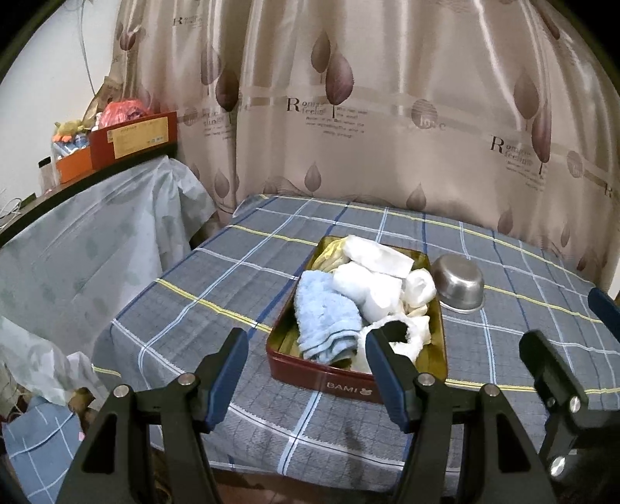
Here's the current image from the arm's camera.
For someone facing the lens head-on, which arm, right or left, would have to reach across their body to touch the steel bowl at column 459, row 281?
right
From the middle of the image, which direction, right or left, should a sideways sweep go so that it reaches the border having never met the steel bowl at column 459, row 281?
left
